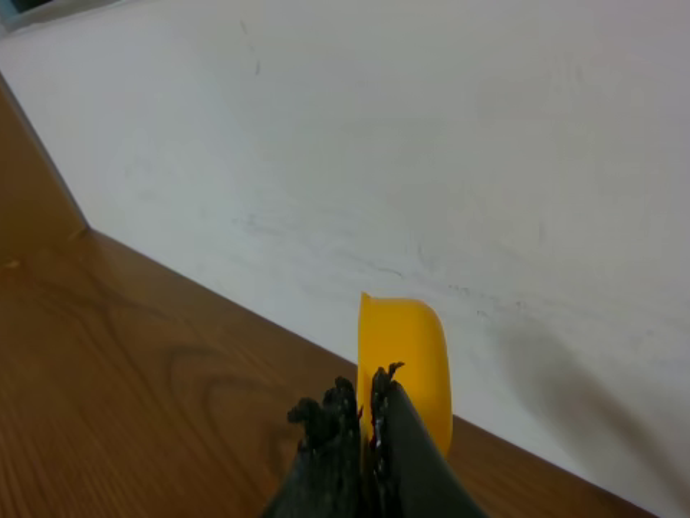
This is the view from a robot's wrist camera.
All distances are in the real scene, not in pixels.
Pixel 196,370 and pixel 649,475 are 423 millimeters apart.
Pixel 151,118 and pixel 559,271 are 426 millimeters apart.
Pixel 318,144 and pixel 151,135 are 270 millimeters apart.
The camera's distance to pixel 649,475 comes out to 286 millimeters.
Measured from the camera, pixel 151,118 is 488 millimeters away.
